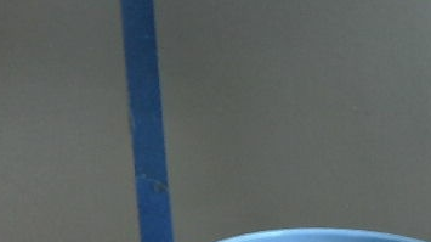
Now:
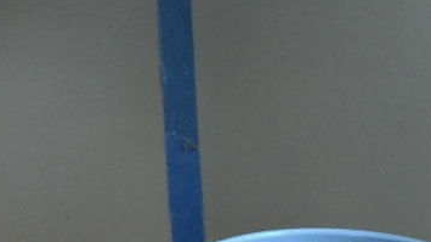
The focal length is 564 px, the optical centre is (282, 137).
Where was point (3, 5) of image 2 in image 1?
out of view
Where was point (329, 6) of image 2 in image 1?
[290, 50]
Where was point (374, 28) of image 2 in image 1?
[333, 69]
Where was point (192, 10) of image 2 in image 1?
[158, 58]
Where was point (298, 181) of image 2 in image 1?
[264, 217]
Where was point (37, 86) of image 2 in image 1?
[11, 137]
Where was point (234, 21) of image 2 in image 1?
[199, 67]
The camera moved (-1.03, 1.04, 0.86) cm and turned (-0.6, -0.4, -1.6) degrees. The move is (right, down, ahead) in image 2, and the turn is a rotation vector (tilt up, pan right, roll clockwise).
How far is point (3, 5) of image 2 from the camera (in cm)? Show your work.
In image 1: out of view, so can't triangulate
Depth by eye ≈ 16.1 cm
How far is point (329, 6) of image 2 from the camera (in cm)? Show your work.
In image 1: (290, 50)
Lens distortion: small
With the camera's turn undone = (290, 50) rotated by (0.6, 0.4, 1.6) degrees = (296, 44)
Parallax in y = 44 - 6 = 38 px
Pixels from centre = 44 - 137 = -93 px
Depth = (focal length × move down - pixels from centre × move ahead) / parallax = (564 × 1.04 - (-93) × 0.86) / 38 = (586.56 - (-79.98)) / 38 = 666.54 / 38 = 17.5 cm
